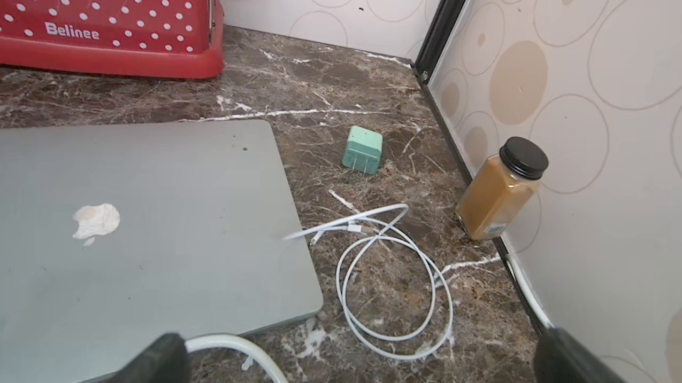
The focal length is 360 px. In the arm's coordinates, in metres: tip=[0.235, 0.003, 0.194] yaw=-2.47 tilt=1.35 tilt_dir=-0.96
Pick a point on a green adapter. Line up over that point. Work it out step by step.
Green adapter: at (364, 150)
Spot straight below the gripper: below the picture
Error right in the picture ≈ 0.042 m
Error up in the picture ≈ 0.263 m
Picture right, in the arm's axes = (cos(yaw), sin(yaw)) = (cos(-2.47), sin(-2.47)) = (-0.783, -0.622)
Picture up, in the arm's axes = (-sin(yaw), cos(yaw)) = (0.622, -0.783)
Move = error right × picture right + error up × picture up = 0.042 × (-0.783, -0.622) + 0.263 × (0.622, -0.783) = (0.131, -0.232) m
Goal = tip + move = (0.235, 0.003) + (0.131, -0.232) = (0.366, -0.229) m
Distance to move = √(0.131² + (-0.232)²) = 0.266 m
Lined up before moving (within 0.02 m)? 0.266 ≥ 0.02, so no
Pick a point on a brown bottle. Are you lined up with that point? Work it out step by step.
Brown bottle: at (503, 190)
Spot straight below the gripper: below the picture
Error right in the picture ≈ 0.166 m
Error up in the picture ≈ 0.198 m
Picture right, in the arm's axes = (cos(yaw), sin(yaw)) = (cos(-2.47), sin(-2.47)) = (-0.783, -0.622)
Picture up, in the arm's axes = (-sin(yaw), cos(yaw)) = (0.622, -0.783)
Move = error right × picture right + error up × picture up = 0.166 × (-0.783, -0.622) + 0.198 × (0.622, -0.783) = (-0.007, -0.258) m
Goal = tip + move = (0.235, 0.003) + (-0.007, -0.258) = (0.228, -0.255) m
Distance to move = √((-0.007)² + (-0.258)²) = 0.258 m
Lined up (within 0.02 m)? 0.258 ≥ 0.02, so no
